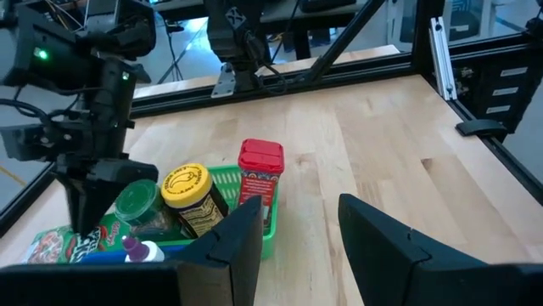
Q1. The green-lidded bottle seen at (137, 200) sits on which side of the fingers, left or right? Reply in plain English.
A1. The answer is left.

Q2. How far must the end effector move forward until its tips are level with the green-lidded bottle seen at (137, 200) (mm)? A rough figure will do. Reply in plain English.
A2. Around 128 mm forward.

